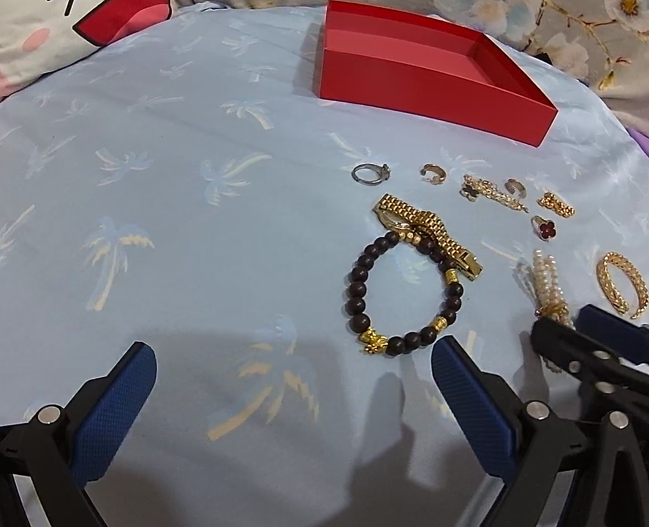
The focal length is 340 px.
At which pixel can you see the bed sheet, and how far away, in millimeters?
(125, 214), 162 millimeters

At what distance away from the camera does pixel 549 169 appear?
267mm

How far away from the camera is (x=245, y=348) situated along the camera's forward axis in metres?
0.13

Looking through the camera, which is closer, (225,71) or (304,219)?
(304,219)

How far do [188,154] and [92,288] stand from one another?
11.1cm

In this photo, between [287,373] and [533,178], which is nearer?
[287,373]

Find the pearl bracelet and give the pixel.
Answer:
(546, 286)

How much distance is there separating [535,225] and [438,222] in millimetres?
94

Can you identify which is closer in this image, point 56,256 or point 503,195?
point 56,256

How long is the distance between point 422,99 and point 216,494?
12.27 inches

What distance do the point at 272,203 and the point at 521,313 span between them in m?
0.15

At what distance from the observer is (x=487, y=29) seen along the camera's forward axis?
0.47 m

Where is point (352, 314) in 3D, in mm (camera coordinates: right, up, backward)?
(12, -22, -146)

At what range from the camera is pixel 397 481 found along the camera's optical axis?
0.11m

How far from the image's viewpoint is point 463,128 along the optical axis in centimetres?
28.2

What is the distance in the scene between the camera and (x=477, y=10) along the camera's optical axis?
0.44m

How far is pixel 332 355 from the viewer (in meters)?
0.14

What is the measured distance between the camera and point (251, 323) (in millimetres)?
138

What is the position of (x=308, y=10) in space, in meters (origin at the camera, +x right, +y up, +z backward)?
(-0.016, 0.418, -0.446)
